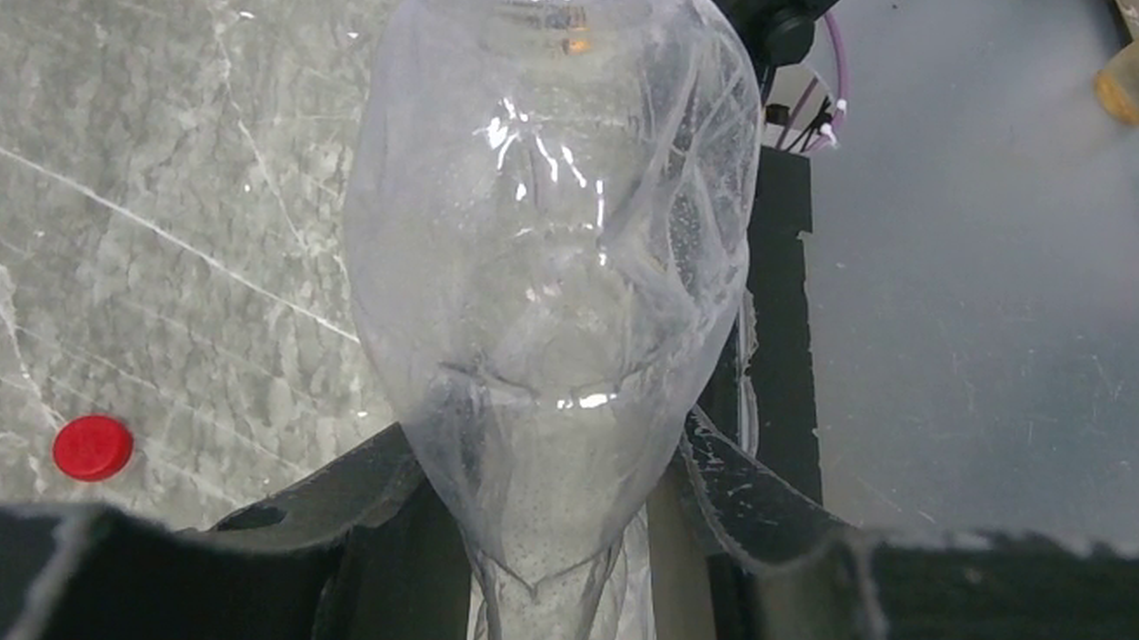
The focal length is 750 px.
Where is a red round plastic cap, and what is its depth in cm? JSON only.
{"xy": [96, 439], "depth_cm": 36.5}
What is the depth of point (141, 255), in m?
0.413
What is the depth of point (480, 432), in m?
0.099
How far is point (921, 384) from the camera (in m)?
0.529
